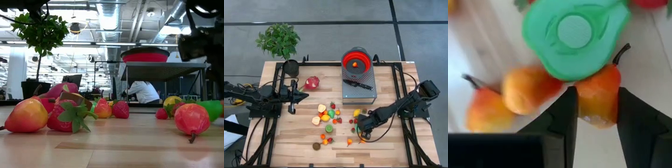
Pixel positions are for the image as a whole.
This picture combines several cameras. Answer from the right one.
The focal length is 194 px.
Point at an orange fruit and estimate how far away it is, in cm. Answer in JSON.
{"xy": [528, 88], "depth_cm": 11.1}
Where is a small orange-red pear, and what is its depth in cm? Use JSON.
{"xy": [597, 94], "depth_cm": 9.6}
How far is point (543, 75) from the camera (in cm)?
11.7
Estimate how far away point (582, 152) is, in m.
0.140
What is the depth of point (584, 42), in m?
0.094
